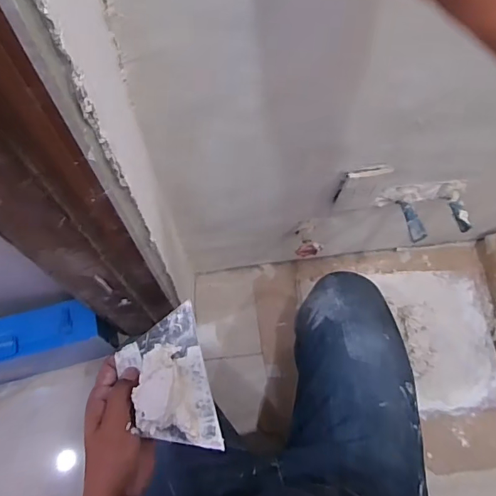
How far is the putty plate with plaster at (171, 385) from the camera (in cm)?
44.1
